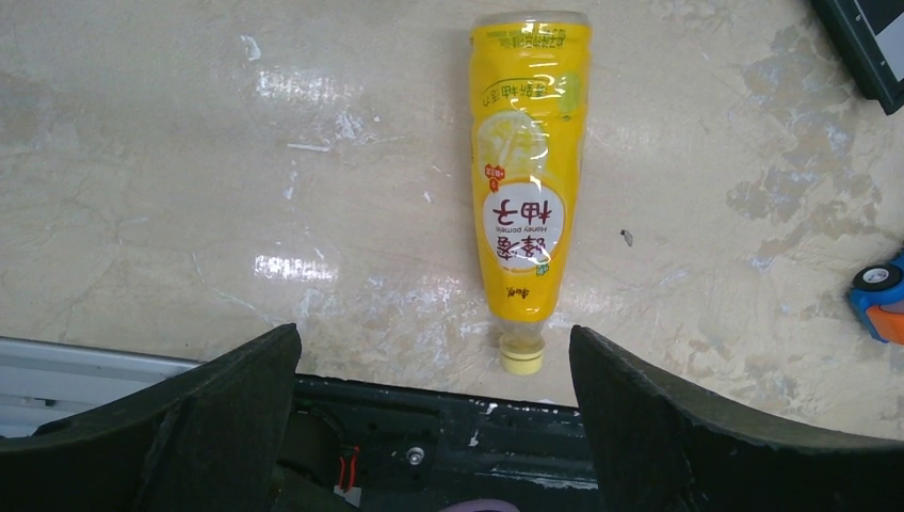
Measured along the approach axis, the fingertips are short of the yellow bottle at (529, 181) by 0.12 meters.
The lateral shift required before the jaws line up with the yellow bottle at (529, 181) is 0.05 meters right.
